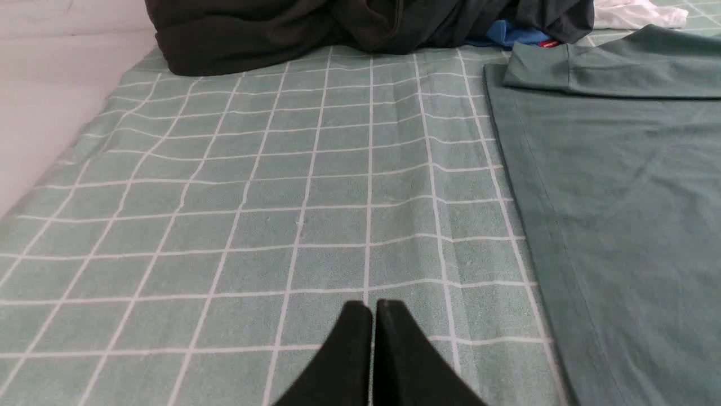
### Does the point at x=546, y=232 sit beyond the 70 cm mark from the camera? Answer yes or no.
no

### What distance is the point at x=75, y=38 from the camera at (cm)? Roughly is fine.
73

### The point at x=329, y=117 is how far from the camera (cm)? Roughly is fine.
47

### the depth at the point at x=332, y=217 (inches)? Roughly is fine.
14

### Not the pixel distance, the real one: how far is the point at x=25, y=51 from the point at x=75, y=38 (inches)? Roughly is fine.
3

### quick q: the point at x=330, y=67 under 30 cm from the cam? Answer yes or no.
no

